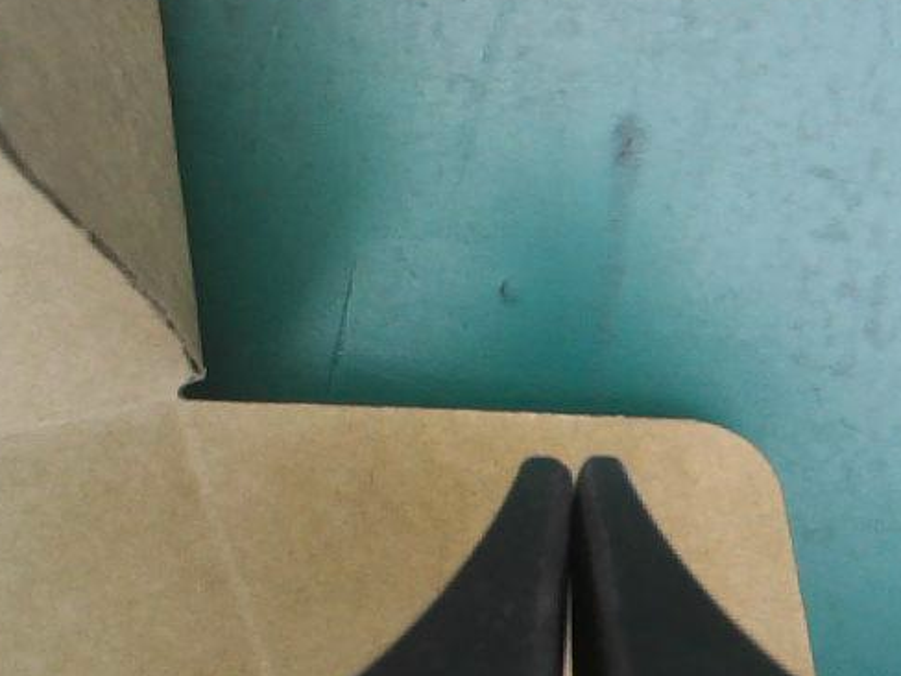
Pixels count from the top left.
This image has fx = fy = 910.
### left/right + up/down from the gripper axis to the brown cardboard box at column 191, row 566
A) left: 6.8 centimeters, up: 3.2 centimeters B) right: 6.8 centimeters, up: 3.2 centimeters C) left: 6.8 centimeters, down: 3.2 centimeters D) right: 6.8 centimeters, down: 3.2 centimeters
C)

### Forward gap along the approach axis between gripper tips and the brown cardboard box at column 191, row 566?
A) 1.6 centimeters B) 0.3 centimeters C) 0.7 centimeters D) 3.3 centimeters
D)

